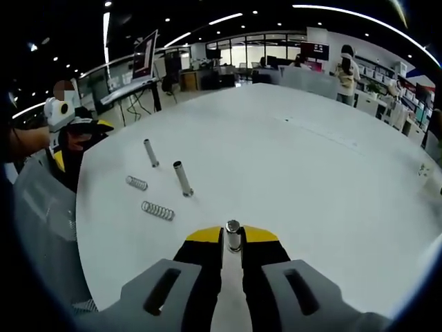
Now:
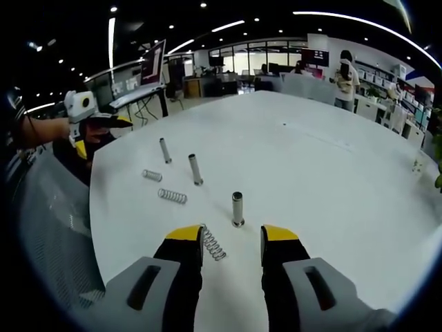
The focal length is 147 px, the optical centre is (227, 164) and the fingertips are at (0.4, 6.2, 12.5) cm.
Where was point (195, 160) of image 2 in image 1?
[182, 168]
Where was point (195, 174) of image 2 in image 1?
[183, 184]
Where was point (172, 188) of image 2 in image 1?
[158, 200]
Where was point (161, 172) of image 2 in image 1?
[146, 180]
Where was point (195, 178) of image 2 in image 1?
[184, 188]
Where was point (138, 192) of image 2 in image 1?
[122, 202]
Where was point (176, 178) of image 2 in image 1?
[164, 184]
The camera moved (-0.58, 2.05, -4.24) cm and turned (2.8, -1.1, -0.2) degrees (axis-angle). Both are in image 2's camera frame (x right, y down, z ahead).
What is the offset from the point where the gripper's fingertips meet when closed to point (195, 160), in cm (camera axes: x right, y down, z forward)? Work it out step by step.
Match in image 1: (182, 168)
Lens distortion: small
With the camera's turn undone = (182, 168) rotated by (-2.8, 1.1, 0.2) degrees = (185, 175)
Shift in y = 175 − 160 = 15 px
Pixels from centre = 175 − 164 = 11 px
Depth = (focal length × move down − pixels from centre × move ahead) ÷ shift = (147 × 2.05 − 11 × (-4.24)) ÷ 15 = (301.35 − (-46.64)) ÷ 15 = 347.99 ÷ 15 = 23.2 cm
Right of the camera = (x − centre x) × depth ÷ focal length = (195 − 227) × 23.2 ÷ 147 = -5.1 cm
Down from the camera = (y − centre y) × depth ÷ focal length = (160 − 164) × 23.2 ÷ 147 = -0.6 cm
From the fingertips = (right, down, depth) − fingertips = (-5.1, -0.6, 23.2) − (0.4, 6.2, 12.5) = (-5.5, -6.8, 10.7) cm
Would closing now pinch that exact spot? no
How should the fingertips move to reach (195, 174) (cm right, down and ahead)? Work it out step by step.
Match in image 1: (183, 184)
Lens distortion: small
With the camera's turn undone = (183, 184) rotated by (-2.8, 1.1, 0.2) degrees = (186, 191)
Shift in y = 191 − 174 = 17 px
Pixels from centre = 191 − 164 = 27 px
Depth = (focal length × move down − pixels from centre × move ahead) ÷ shift = (147 × 2.05 − 27 × (-4.24)) ÷ 17 = (301.35 − (-114.48)) ÷ 17 = 415.83 ÷ 17 = 24.5 cm
Right of the camera = (x − centre x) × depth ÷ focal length = (195 − 227) × 24.5 ÷ 147 = -5.3 cm
Down from the camera = (y − centre y) × depth ÷ focal length = (174 − 164) × 24.5 ÷ 147 = 1.7 cm
From the fingertips = (right, down, depth) − fingertips = (-5.3, 1.7, 24.5) − (0.4, 6.2, 12.5) = (-5.7, -4.5, 12.0) cm
Would closing now pinch that exact spot? no
